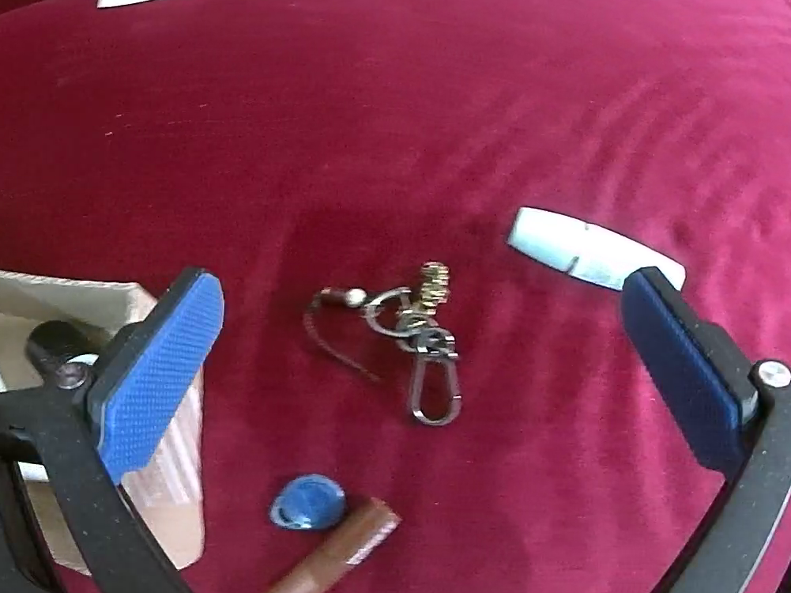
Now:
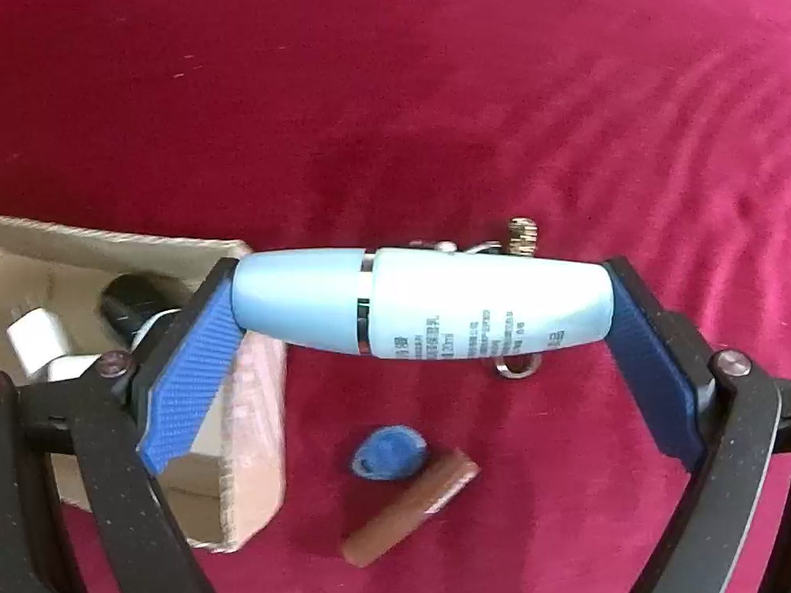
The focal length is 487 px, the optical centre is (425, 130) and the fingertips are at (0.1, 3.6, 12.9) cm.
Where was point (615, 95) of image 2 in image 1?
[533, 133]
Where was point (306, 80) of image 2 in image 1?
[229, 134]
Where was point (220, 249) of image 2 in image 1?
[132, 297]
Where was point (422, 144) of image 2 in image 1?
[338, 192]
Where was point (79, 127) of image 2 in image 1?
[22, 181]
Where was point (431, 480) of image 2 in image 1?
[350, 531]
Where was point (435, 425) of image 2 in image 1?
[353, 474]
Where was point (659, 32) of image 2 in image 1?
[581, 67]
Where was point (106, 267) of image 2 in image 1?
[30, 315]
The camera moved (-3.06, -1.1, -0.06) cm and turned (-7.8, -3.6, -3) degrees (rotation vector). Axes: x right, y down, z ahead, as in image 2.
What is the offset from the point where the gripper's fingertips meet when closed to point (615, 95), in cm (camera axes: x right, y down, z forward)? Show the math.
Same point in image 1: (533, 133)
Lens distortion: too large to triangulate
Depth ~ 26.6 cm
Right of the camera ~ 11.0 cm
Down from the camera ~ -2.0 cm
Offset = (right, down, depth) - fingertips = (11.0, -2.0, 26.6) - (0.1, 3.6, 12.9) = (10.9, -5.6, 13.7) cm
Between the fingers? no
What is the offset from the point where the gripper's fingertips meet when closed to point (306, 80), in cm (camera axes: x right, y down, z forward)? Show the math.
Same point in image 1: (229, 134)
Lens distortion: too large to triangulate
Depth ~ 27.4 cm
Right of the camera ~ -6.9 cm
Down from the camera ~ -2.9 cm
Offset = (right, down, depth) - fingertips = (-6.9, -2.9, 27.4) - (0.1, 3.6, 12.9) = (-7.0, -6.5, 14.5) cm
Between the fingers? no
